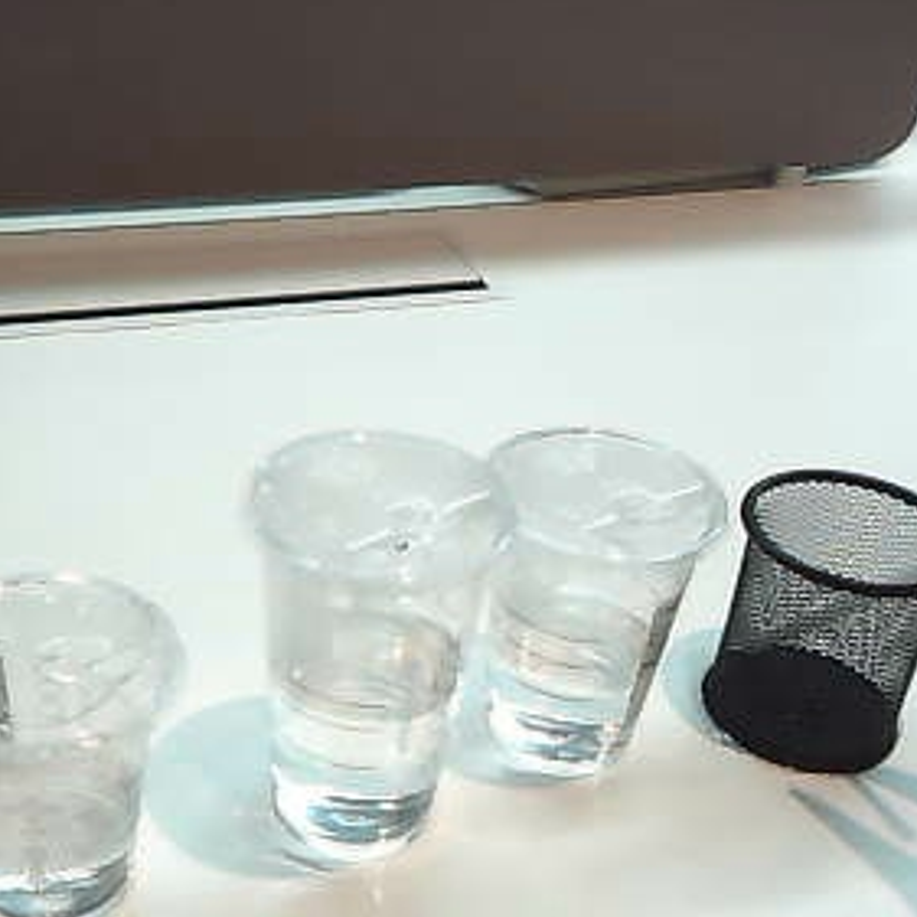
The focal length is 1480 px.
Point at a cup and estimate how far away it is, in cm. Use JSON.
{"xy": [34, 677], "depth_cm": 51.4}
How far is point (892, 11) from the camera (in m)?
1.130
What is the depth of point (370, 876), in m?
0.568
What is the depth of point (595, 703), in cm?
59.4
